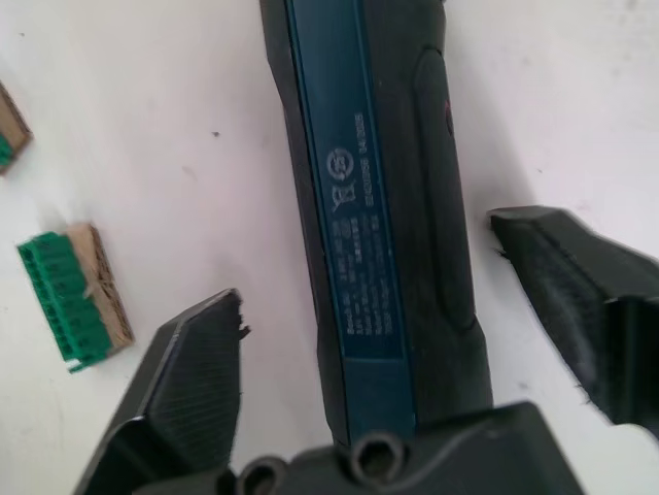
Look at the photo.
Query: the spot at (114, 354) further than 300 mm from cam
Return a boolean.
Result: false
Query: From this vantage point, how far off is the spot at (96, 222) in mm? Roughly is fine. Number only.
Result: 154
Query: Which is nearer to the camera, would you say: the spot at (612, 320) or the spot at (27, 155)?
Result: spot at (612, 320)
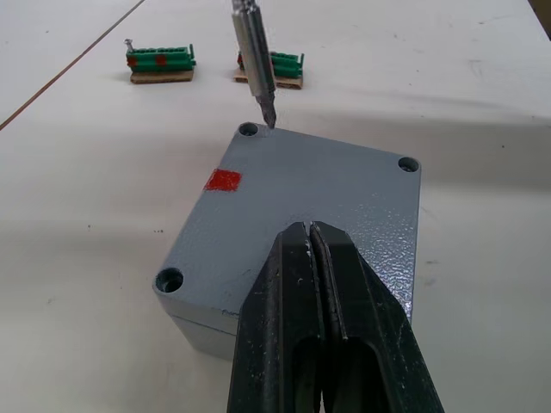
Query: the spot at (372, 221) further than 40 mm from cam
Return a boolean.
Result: true
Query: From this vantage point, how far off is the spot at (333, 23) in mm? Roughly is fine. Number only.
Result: 316
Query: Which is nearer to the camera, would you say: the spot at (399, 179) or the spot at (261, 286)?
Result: spot at (261, 286)
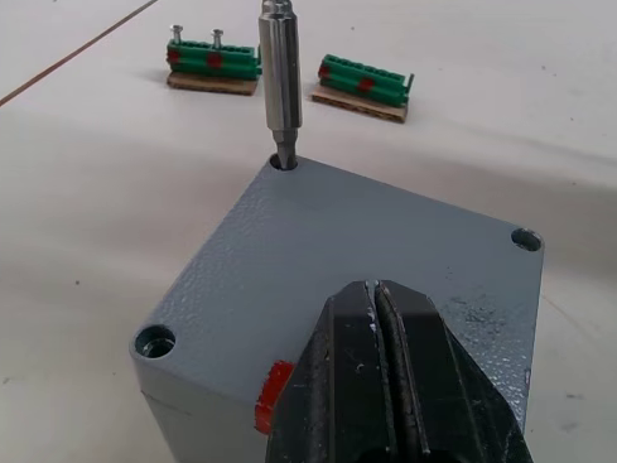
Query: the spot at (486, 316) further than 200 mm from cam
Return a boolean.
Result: false
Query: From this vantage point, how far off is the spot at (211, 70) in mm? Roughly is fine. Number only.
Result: 260
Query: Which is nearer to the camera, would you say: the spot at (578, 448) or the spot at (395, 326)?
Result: spot at (395, 326)
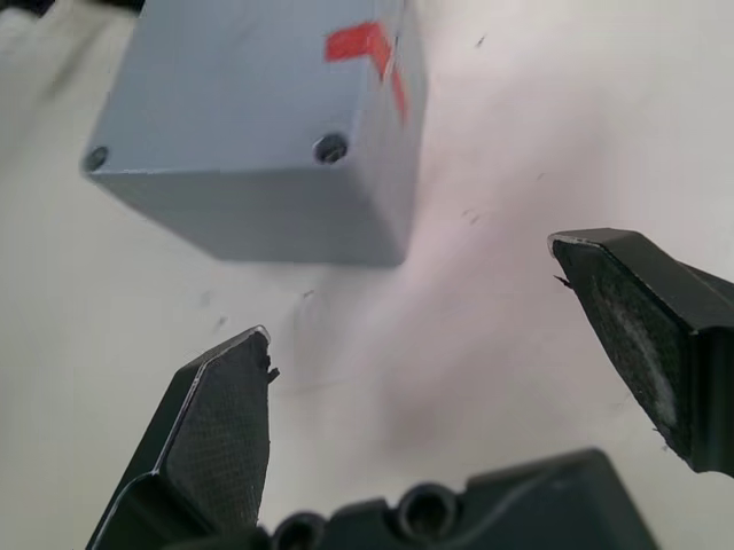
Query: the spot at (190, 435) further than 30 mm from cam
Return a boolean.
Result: true
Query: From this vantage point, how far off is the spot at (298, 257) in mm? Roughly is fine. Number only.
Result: 144
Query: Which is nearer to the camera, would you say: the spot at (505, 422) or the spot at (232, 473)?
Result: spot at (232, 473)
